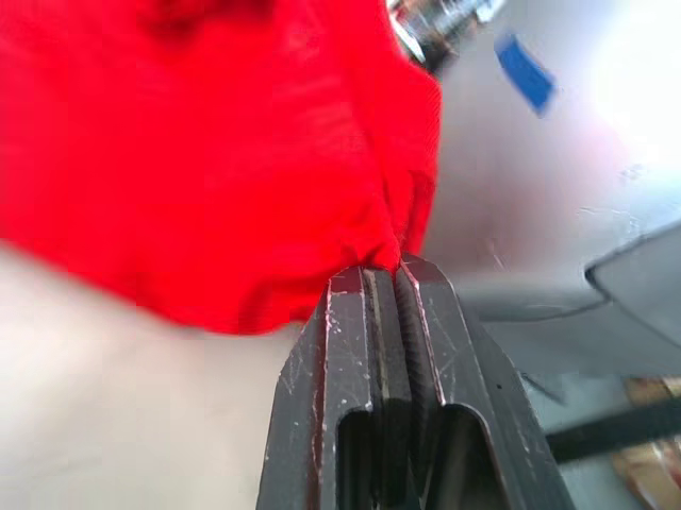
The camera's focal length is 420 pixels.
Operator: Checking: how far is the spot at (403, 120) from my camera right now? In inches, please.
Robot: 4.0 in
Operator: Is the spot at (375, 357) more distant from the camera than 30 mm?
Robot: yep
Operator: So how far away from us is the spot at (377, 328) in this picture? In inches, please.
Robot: 2.7 in
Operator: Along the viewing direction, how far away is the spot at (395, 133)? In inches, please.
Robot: 3.9 in
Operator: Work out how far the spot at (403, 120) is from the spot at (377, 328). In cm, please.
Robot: 5.7 cm
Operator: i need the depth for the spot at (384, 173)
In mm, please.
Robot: 96 mm
